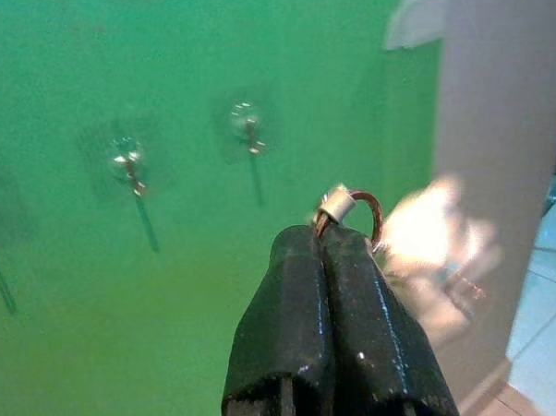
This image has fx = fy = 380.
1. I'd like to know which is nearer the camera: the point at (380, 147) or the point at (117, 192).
Closer: the point at (117, 192)
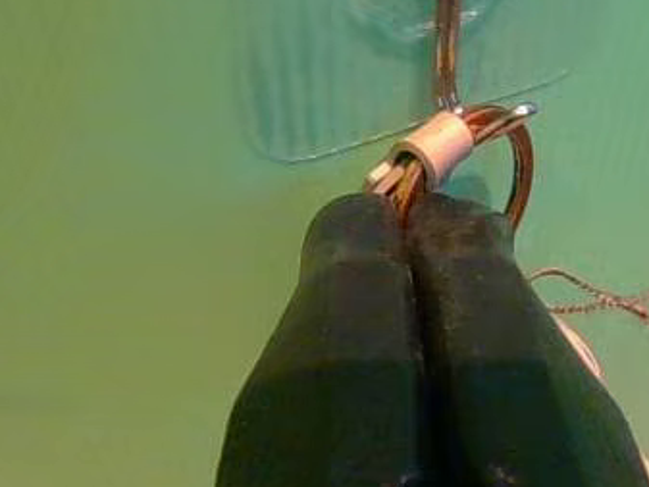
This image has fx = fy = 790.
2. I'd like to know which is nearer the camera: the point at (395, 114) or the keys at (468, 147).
Closer: the keys at (468, 147)
